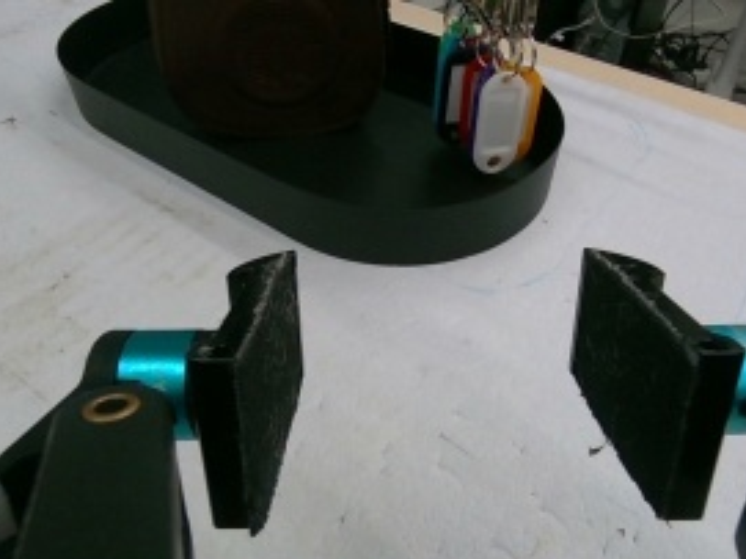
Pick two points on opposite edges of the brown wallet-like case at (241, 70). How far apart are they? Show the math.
Real size ≈ 10.8 cm
Opposite edges: (161, 70), (384, 70)
Size in pixels = 384 - 161 = 223 px
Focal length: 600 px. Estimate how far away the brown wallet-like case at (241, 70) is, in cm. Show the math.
Distance from the camera = focal length × real size / size in pixels = 600 × 10.8 / 223 = 29.1 cm
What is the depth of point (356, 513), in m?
0.181
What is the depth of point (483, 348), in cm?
22.5
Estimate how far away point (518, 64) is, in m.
0.256
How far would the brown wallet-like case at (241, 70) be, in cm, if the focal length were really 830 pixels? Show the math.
Distance from the camera = focal length × real size / size in pixels = 830 × 10.8 / 223 = 40.2 cm
